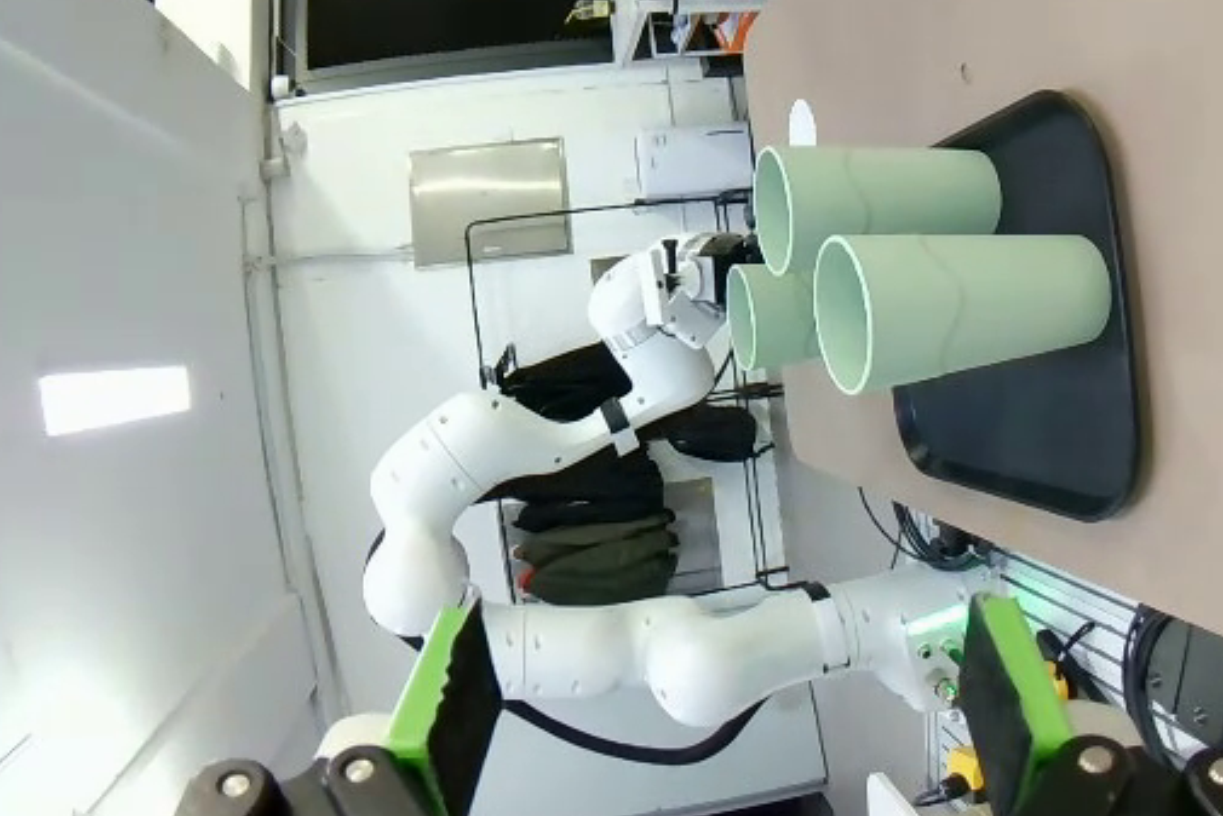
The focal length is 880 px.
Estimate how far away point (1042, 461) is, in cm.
56.9
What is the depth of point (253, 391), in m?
3.559
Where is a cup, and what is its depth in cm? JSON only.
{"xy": [822, 192], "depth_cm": 53.6}
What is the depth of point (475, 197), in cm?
411.1
